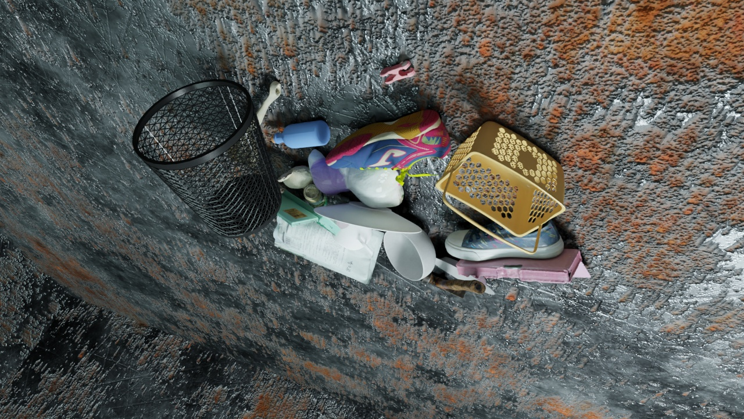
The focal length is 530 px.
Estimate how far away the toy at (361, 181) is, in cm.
107.4
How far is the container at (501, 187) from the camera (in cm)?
87.6
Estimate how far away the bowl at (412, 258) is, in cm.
121.0
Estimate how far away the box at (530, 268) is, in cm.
109.9
